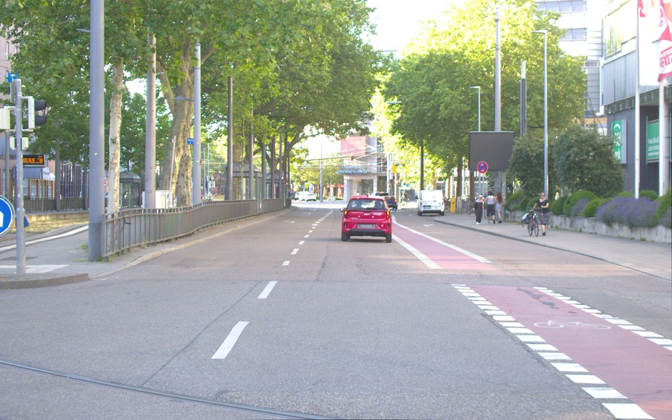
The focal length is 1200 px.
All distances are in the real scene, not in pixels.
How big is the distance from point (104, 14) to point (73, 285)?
25.9ft

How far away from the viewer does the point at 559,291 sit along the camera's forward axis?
64.3ft

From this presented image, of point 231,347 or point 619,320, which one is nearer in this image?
point 231,347

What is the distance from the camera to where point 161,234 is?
99.5 feet

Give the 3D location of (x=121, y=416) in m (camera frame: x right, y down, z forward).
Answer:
(-1.48, 1.45, 8.32)

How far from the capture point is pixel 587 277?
23326mm

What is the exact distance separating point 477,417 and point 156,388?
2.69 meters

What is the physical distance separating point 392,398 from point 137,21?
20.1 m

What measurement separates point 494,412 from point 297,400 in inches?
58.3

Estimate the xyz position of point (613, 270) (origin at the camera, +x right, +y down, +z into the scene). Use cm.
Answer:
(602, 137, 2585)

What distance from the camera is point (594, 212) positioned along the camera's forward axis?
1800 inches

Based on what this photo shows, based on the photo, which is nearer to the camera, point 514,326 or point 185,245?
point 514,326

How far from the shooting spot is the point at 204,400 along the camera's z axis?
9054mm

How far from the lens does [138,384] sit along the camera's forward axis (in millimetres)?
9701

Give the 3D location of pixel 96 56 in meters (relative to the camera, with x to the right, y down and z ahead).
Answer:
(-5.76, -3.60, 29.15)

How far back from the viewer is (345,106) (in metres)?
79.6

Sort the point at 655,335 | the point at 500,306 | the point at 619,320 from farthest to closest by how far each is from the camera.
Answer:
the point at 500,306 → the point at 619,320 → the point at 655,335

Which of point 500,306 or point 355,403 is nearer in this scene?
point 355,403

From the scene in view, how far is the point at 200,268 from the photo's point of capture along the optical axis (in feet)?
76.5

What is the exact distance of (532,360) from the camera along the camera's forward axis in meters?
11.0

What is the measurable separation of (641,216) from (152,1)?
17991 mm

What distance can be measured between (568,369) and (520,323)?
3.83 m

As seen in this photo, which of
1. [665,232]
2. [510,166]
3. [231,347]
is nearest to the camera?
[231,347]
